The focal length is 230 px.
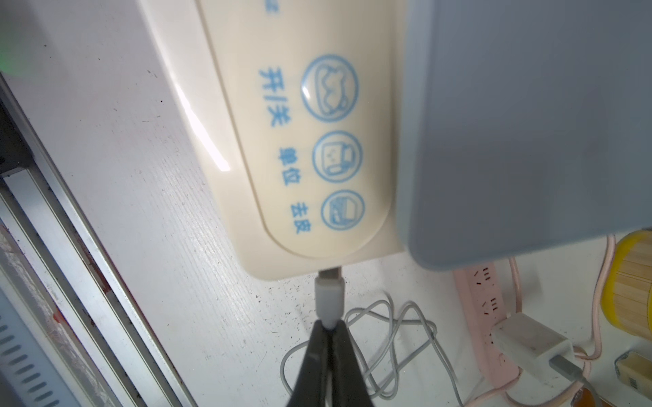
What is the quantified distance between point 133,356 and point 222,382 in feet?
0.330

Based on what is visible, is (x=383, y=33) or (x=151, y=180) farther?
(x=151, y=180)

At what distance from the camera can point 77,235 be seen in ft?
0.786

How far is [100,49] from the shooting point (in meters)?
0.225

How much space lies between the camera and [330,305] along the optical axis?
85 millimetres

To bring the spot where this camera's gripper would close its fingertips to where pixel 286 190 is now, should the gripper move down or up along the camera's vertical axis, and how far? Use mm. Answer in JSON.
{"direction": "up", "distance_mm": 53}

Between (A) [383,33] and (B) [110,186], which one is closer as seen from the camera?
(A) [383,33]

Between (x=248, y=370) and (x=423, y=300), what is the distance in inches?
9.49

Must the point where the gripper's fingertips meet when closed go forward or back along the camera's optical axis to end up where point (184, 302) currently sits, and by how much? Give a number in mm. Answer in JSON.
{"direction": "forward", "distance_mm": 163}

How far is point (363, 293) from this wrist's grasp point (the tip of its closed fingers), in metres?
0.217

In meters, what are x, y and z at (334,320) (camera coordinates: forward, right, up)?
(0.086, 0.003, -0.042)

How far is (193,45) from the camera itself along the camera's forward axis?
4.7 cm

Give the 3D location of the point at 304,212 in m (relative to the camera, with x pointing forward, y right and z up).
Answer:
(0.063, -0.006, -0.003)

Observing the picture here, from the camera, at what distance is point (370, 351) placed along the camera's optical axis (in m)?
0.306

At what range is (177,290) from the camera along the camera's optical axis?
25.6cm

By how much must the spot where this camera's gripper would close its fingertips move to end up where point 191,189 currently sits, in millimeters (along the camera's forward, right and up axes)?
(155, -150, 62)

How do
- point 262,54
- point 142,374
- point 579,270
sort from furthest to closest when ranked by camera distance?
1. point 579,270
2. point 142,374
3. point 262,54

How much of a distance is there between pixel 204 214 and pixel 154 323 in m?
0.126

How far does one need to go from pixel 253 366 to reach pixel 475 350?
31.1 cm

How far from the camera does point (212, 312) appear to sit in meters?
0.265

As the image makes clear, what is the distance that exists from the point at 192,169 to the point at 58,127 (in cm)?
12.4

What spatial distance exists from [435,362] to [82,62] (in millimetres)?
532

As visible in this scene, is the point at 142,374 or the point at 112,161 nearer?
the point at 112,161

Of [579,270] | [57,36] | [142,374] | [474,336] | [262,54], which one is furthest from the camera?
[579,270]

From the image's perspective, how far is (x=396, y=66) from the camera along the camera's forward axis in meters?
0.052

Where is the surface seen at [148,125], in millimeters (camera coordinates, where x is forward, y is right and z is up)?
(238, -186, 74)

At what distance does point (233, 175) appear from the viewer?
0.190 ft
